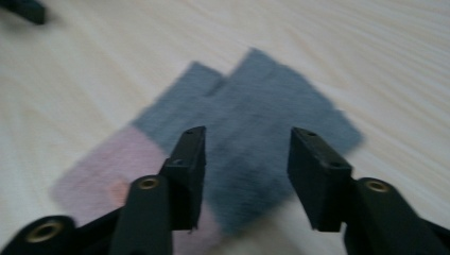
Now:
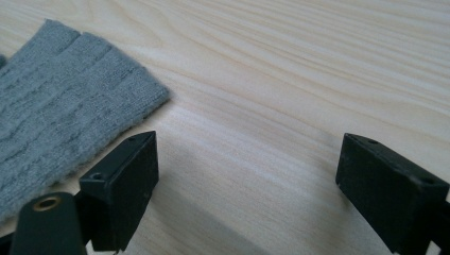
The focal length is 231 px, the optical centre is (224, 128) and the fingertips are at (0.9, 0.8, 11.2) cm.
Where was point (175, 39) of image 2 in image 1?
[355, 83]
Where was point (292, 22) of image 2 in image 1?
out of view
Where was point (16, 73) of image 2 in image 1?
[237, 95]
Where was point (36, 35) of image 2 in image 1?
[246, 61]
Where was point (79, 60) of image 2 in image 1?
[284, 91]
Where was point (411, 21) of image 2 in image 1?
out of view
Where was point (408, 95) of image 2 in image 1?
out of view
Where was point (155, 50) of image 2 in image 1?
[338, 90]
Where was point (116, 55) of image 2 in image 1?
[313, 92]
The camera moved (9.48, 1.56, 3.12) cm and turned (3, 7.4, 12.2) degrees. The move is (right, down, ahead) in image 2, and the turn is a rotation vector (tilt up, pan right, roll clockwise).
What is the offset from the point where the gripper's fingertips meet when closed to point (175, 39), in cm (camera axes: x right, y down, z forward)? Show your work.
In image 1: (355, 83)
Lens distortion: small
Without the rotation = (355, 83) rotated by (-3, -7.4, -12.2) degrees = (307, 76)
Disparity in x = 307 − 175 = 132 px
Pixels from centre = 307 − 224 = 83 px
Depth = (focal length × move right − pixels from centre × move ahead) ÷ disparity = (231 × 9.48 − 83 × 3.12) ÷ 132 = (2189.88 − 258.96) ÷ 132 = 1930.92 ÷ 132 = 14.6 cm
Right of the camera = (x − centre x) × depth ÷ focal length = (175 − 224) × 14.6 ÷ 231 = -3.1 cm
Down from the camera = (y − centre y) × depth ÷ focal length = (39 − 128) × 14.6 ÷ 231 = -5.6 cm
From the fingertips = (right, down, depth) − fingertips = (-3.1, -5.6, 14.6) − (0.9, 0.8, 11.2) = (-4.0, -6.4, 3.4) cm
Would closing now pinch that exact spot? no
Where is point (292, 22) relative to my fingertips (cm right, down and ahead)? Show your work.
In image 1: out of view, so can't triangulate
Depth by eye ≈ 15.4 cm
Right of the camera = (x − centre x) × depth ÷ focal length = (292 − 224) × 15.4 ÷ 231 = 4.5 cm
Down from the camera = (y − centre y) × depth ÷ focal length = (22 − 128) × 15.4 ÷ 231 = -7.1 cm
From the fingertips = (right, down, depth) − fingertips = (4.5, -7.1, 15.4) − (0.9, 0.8, 11.2) = (3.6, -7.9, 4.2) cm
Would closing now pinch that exact spot? no
